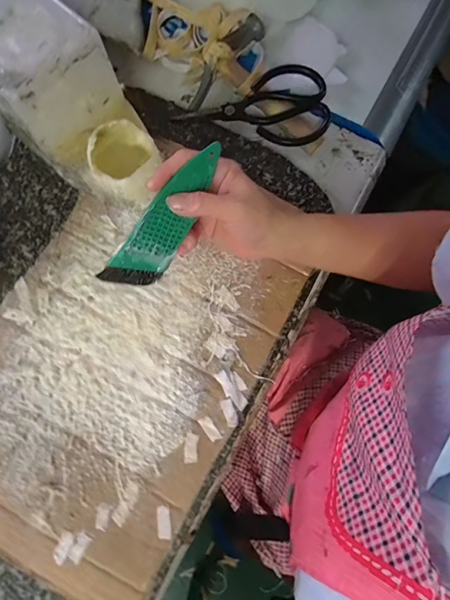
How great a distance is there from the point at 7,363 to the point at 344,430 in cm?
32.6

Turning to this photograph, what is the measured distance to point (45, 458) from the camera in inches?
13.63

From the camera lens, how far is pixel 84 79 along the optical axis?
1.101ft

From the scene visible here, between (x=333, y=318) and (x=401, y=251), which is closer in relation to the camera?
(x=401, y=251)

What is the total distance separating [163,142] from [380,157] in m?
0.273

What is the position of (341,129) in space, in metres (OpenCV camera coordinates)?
(0.149, -0.218, 0.465)

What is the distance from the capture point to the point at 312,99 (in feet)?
1.423

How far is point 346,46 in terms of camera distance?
0.461m

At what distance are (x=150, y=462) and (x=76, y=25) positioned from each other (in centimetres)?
40.5

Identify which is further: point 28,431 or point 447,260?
point 28,431

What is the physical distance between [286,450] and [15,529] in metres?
0.277

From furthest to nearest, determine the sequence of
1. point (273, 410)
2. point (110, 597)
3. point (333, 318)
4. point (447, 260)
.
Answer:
point (333, 318), point (273, 410), point (110, 597), point (447, 260)

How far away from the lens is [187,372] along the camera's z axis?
36.8cm

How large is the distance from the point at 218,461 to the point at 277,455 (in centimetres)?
9.4

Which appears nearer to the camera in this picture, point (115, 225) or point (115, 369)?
point (115, 369)

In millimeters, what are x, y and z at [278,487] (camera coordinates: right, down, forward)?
(60, 210, 406)

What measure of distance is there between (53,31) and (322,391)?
447mm

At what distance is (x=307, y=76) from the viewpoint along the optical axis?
17.35 inches

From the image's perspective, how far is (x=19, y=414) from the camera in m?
0.354

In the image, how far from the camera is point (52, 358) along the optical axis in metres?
0.366

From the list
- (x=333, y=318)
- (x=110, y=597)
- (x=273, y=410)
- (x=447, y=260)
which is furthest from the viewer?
(x=333, y=318)

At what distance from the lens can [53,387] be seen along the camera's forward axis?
0.360 metres

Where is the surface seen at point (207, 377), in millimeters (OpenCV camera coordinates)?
(-18, 79, 368)
